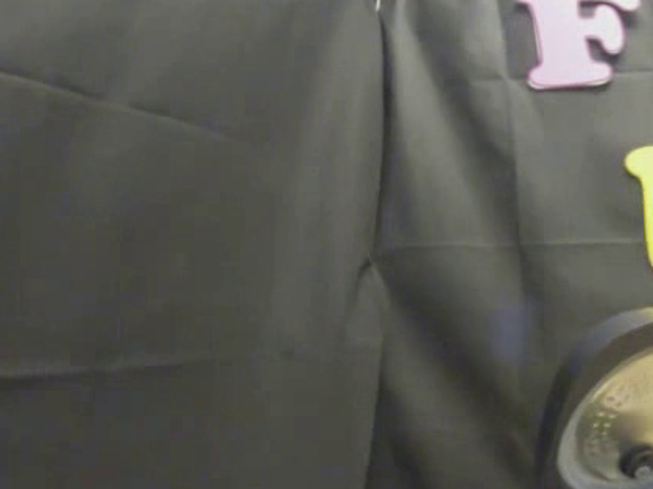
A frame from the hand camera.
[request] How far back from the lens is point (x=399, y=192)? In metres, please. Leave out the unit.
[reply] 1.096
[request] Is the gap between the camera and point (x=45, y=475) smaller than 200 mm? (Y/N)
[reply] N.
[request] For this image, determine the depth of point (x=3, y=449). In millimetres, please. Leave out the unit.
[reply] 474
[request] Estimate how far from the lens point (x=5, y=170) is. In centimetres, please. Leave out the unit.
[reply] 53.1
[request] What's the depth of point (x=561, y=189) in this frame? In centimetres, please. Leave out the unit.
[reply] 91.3
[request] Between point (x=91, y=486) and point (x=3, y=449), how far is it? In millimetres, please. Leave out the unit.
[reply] 141
